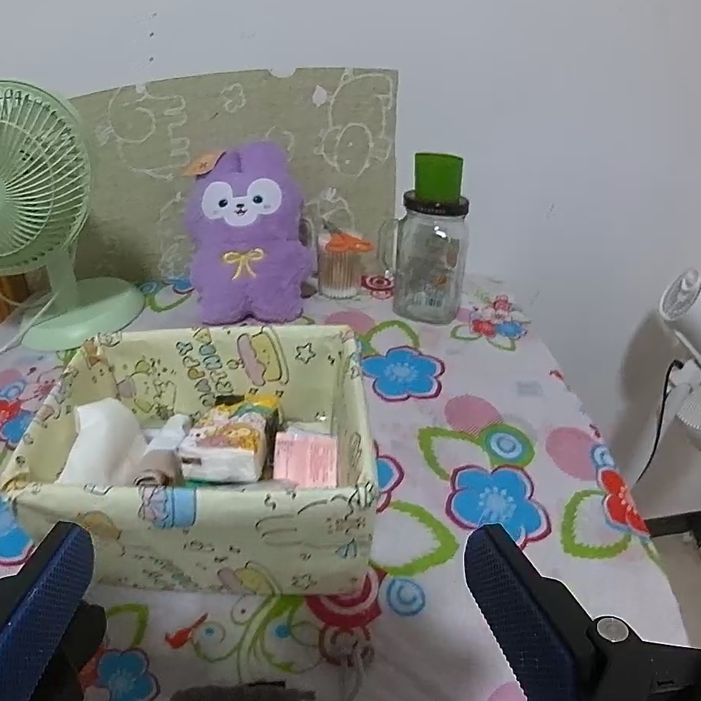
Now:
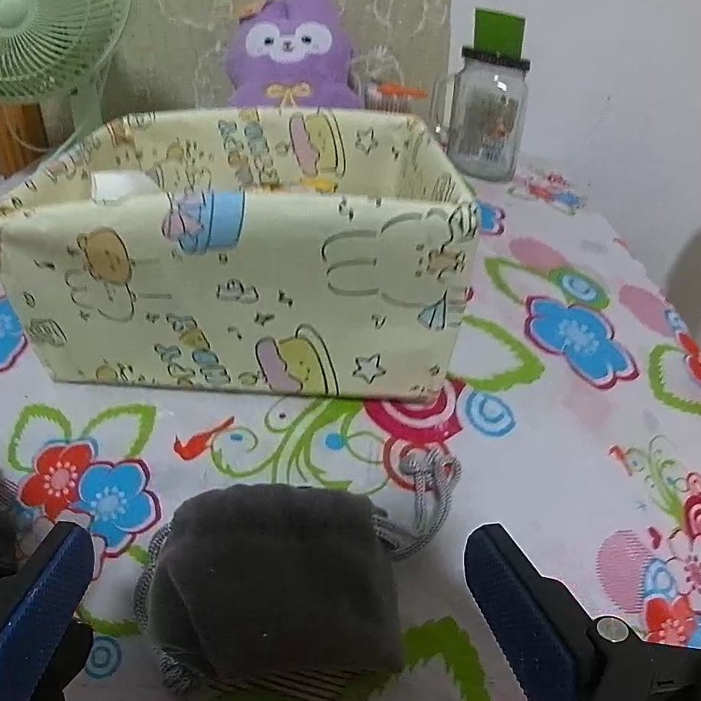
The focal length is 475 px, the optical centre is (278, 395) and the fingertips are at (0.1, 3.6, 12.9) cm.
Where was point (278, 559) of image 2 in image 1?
out of view
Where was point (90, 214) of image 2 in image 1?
[84, 499]
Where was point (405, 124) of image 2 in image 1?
[338, 335]
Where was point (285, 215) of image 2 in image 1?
[226, 510]
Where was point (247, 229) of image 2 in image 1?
[200, 517]
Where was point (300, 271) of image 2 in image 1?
[242, 536]
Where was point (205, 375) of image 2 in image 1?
[183, 586]
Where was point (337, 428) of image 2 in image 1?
[284, 620]
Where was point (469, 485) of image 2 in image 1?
[386, 657]
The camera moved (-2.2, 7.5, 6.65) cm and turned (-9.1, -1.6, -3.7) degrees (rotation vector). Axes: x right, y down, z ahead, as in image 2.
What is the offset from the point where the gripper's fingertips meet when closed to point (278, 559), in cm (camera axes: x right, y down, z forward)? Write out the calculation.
In image 1: out of view, so can't triangulate
Depth by eye ≈ 12.7 cm
Right of the camera ≈ 0.0 cm
Down from the camera ≈ 4.6 cm
From the fingertips = (right, down, depth) - fingertips = (0.0, 4.6, 12.7) - (0.1, 3.6, 12.9) = (-0.1, 1.0, -0.2) cm
Would the fingertips close on that exact spot? yes
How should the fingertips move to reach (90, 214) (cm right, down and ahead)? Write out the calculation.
In image 1: (84, 499)
Lens distortion: too large to triangulate
Depth by eye ≈ 15.2 cm
Right of the camera ≈ -6.7 cm
Down from the camera ≈ -6.5 cm
From the fingertips = (right, down, depth) - fingertips = (-6.7, -6.5, 15.2) - (0.1, 3.6, 12.9) = (-6.8, -10.1, 2.3) cm
Would the fingertips close on that exact spot? no
